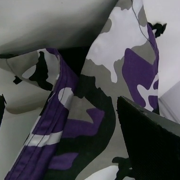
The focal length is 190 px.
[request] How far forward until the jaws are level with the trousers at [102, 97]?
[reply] 1.9 cm
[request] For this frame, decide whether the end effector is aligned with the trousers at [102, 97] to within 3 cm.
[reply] nope
